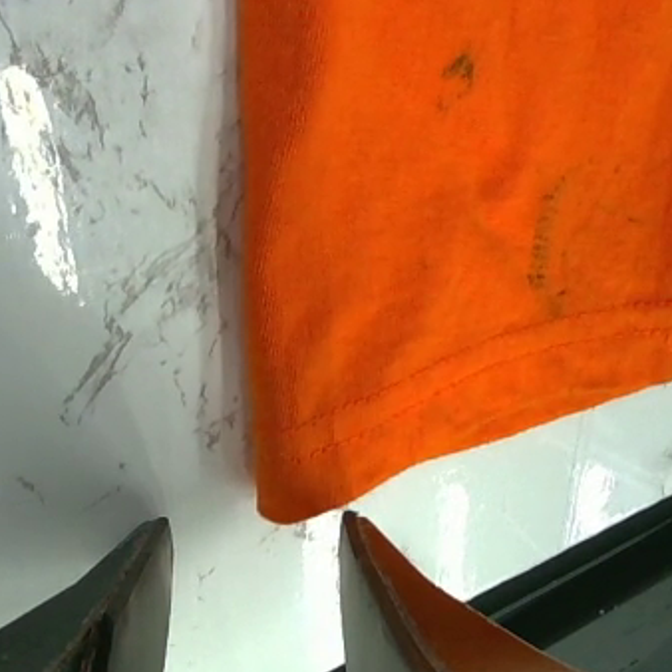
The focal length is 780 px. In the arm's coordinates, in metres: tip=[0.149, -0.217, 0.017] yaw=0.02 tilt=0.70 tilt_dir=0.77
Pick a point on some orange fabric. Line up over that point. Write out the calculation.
Orange fabric: at (547, 187)
Going straight down, the gripper lands at: (222, 512)
Error right in the image ≈ 0.075 m
Error up in the image ≈ 0.059 m
Image right, in the arm's axes = (cos(yaw), sin(yaw)) = (cos(0.02), sin(0.02)) = (1.000, 0.020)
Image up, in the arm's axes = (-sin(yaw), cos(yaw)) = (-0.020, 1.000)
Move = error right × image right + error up × image up = 0.075 × (1.000, 0.020) + 0.059 × (-0.020, 1.000) = (0.074, 0.060) m
Goal = tip + move = (0.149, -0.217) + (0.074, 0.060) = (0.223, -0.157) m
Distance to move = √(0.074² + 0.060²) = 0.095 m
Lined up before moving (within 0.02 m)? 0.095 ≥ 0.02, so no
